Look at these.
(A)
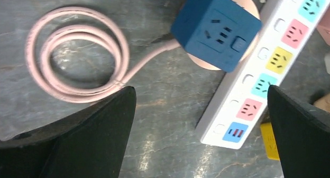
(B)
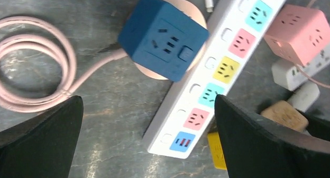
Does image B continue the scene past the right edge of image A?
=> yes
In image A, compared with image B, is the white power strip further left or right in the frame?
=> right
